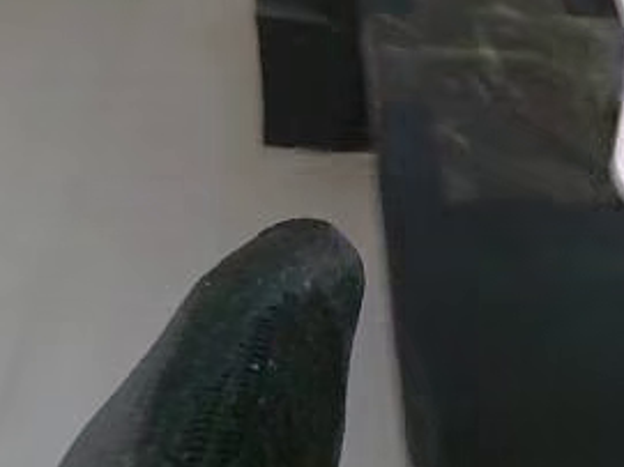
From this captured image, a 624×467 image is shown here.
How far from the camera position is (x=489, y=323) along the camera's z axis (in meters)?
0.226

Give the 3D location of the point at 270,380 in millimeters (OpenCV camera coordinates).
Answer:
(-3, 11, 76)

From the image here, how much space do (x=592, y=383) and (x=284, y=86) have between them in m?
0.917

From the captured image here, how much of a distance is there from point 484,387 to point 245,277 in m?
0.139

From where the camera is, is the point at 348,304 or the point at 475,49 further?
the point at 475,49

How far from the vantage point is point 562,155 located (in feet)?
0.862

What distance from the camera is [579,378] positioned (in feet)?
0.696

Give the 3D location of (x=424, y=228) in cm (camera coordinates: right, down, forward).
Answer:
(3.0, -0.1, 24.6)

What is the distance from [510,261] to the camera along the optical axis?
0.779 ft

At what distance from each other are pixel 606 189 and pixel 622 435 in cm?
7.8

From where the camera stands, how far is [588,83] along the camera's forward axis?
0.288 meters

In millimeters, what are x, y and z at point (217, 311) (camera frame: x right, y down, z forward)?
(-7, 6, 81)

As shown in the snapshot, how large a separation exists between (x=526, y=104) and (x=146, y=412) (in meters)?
0.230

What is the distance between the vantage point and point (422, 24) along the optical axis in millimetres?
314

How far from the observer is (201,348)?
0.076 m

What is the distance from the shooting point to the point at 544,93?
28.4cm

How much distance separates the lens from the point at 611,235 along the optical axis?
23.9 centimetres

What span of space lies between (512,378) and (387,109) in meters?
0.098
